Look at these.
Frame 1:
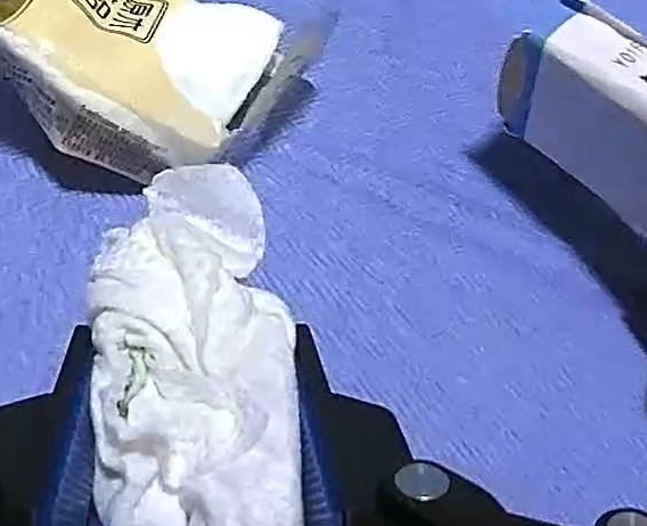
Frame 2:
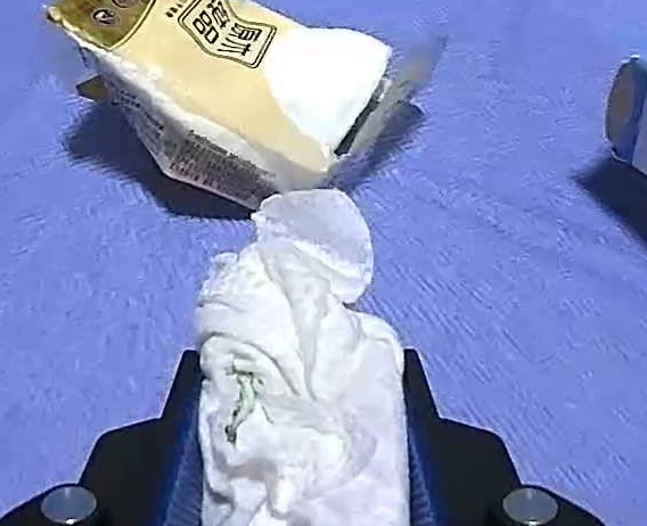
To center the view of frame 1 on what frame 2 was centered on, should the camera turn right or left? Left.
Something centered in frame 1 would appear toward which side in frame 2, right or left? Right.
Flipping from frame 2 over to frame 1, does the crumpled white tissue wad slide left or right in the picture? Left.
